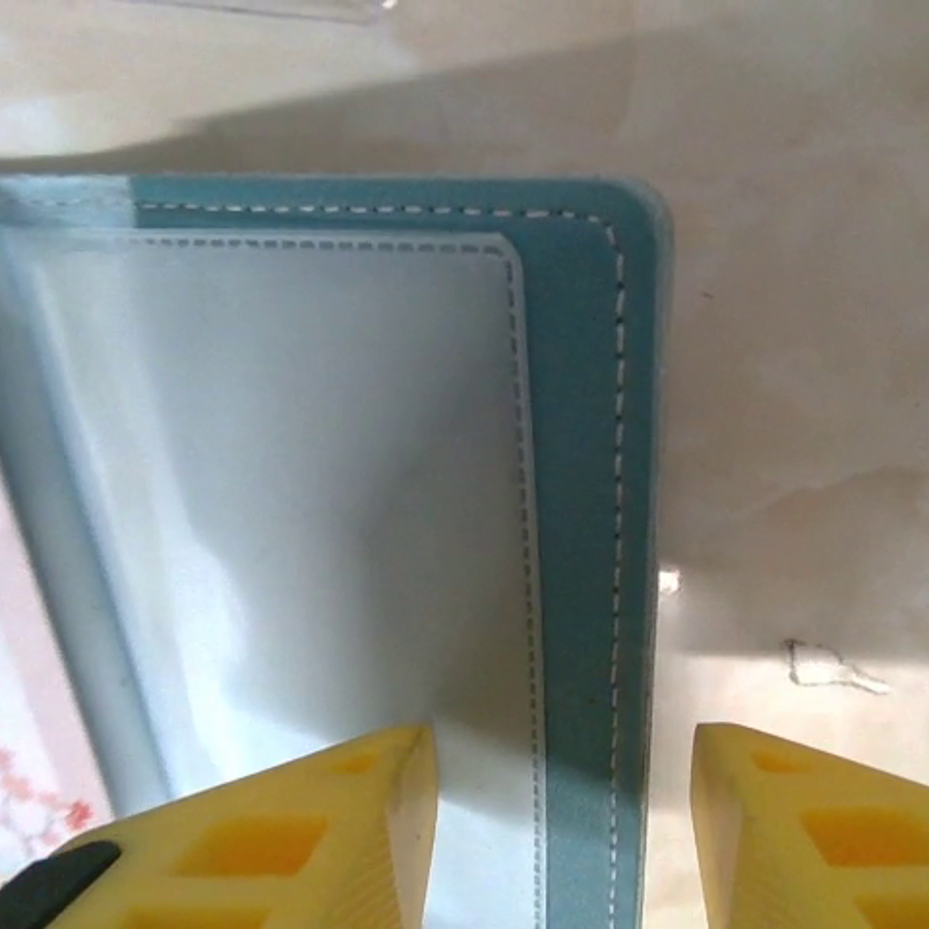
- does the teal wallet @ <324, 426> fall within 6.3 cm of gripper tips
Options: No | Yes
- Yes
